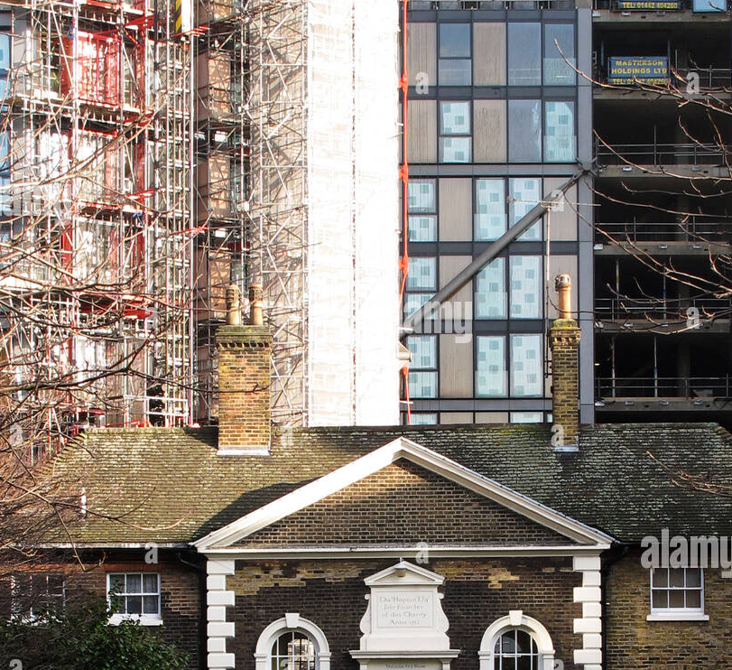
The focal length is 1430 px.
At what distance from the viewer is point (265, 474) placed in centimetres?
2832

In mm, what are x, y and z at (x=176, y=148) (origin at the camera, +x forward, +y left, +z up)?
(47376, 6215, 6116)

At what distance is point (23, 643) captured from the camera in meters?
22.1

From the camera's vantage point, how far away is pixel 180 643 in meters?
26.4

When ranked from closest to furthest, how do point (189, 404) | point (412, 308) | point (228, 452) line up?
point (228, 452) → point (189, 404) → point (412, 308)

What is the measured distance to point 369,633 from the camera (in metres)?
26.1

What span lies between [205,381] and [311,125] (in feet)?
30.7

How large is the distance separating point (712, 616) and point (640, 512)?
236cm

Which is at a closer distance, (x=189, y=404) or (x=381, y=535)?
(x=381, y=535)

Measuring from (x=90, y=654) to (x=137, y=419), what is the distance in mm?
22801

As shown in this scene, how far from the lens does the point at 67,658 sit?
22774mm

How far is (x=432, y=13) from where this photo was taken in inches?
2165

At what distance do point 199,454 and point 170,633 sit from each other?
4.03 metres

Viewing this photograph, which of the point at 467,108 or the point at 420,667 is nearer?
the point at 420,667

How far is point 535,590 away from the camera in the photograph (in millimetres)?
26266

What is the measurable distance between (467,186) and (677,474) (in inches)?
1701

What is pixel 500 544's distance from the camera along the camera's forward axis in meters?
26.2

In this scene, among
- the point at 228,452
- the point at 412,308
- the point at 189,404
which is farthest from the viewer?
the point at 412,308

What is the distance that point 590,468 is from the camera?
28517mm

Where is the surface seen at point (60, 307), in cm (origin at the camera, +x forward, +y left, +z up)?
(3393, 716, 64)

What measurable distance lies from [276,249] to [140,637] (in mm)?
24532

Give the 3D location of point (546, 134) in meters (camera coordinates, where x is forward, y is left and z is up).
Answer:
(55.10, -6.97, 7.75)

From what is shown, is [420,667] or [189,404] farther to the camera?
[189,404]
